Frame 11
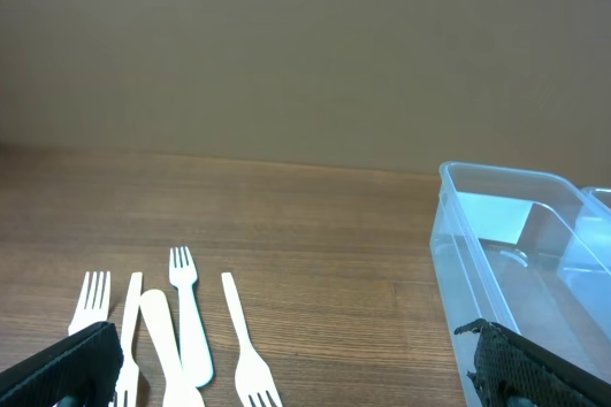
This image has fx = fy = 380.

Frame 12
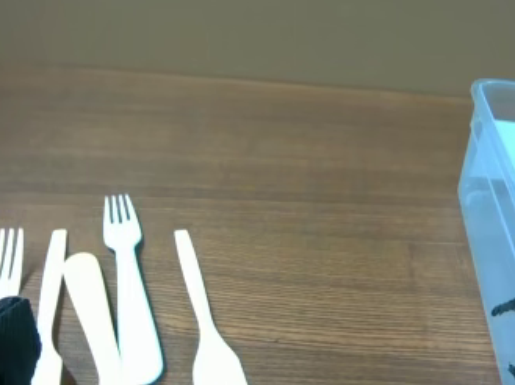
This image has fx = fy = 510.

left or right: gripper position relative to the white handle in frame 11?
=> right
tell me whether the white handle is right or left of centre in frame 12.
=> left
